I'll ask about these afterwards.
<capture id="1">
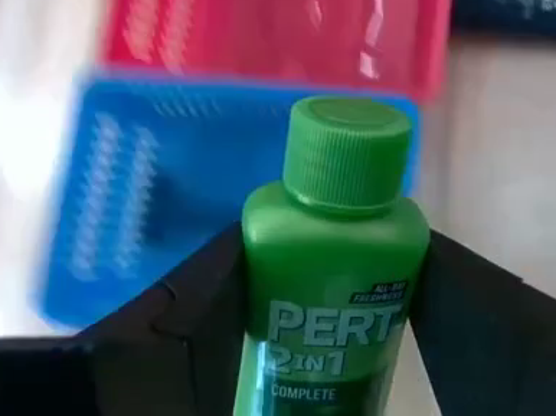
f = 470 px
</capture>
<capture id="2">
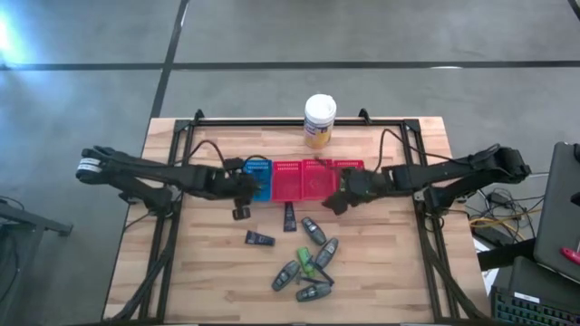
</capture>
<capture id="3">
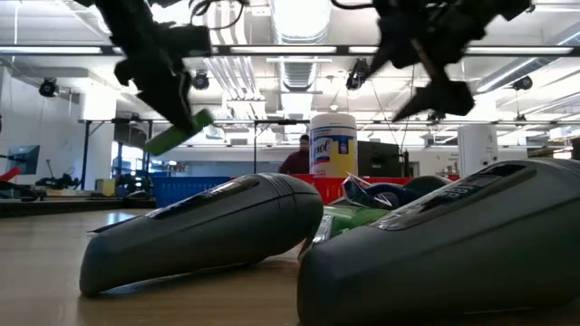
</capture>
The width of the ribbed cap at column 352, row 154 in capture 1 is 2.2 cm.
